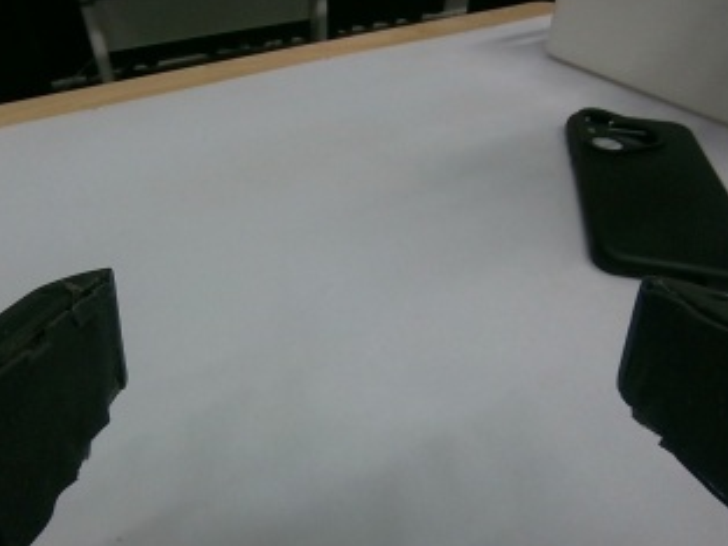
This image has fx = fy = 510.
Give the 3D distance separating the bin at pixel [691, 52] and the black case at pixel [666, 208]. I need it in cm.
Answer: 16.9 centimetres
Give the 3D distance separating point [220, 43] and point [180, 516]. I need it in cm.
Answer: 214.5 centimetres
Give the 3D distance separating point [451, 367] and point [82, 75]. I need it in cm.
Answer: 184.3 centimetres
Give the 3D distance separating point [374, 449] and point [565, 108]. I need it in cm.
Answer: 31.5 centimetres
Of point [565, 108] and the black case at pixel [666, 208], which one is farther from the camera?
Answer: Point [565, 108]
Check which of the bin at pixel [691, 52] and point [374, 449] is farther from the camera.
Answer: The bin at pixel [691, 52]
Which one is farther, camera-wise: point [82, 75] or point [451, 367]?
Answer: Point [82, 75]
